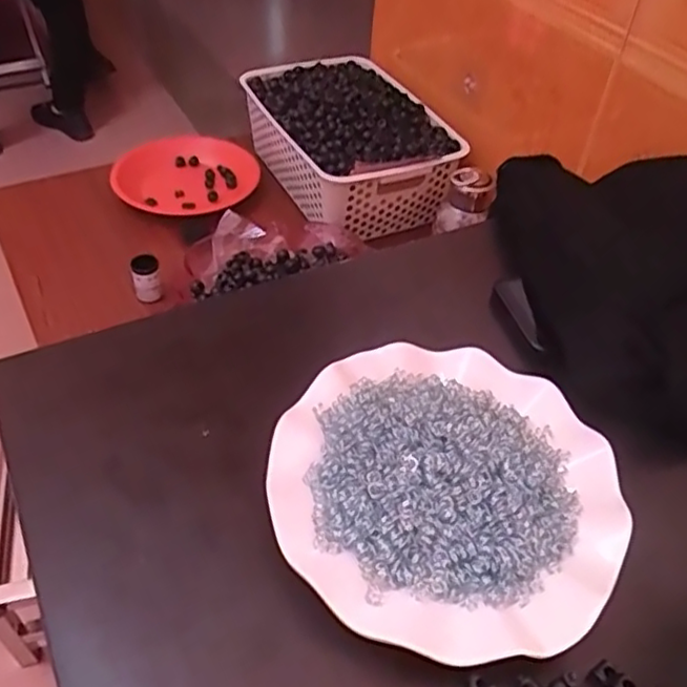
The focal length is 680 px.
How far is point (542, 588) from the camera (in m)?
0.349
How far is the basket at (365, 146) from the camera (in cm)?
93.1
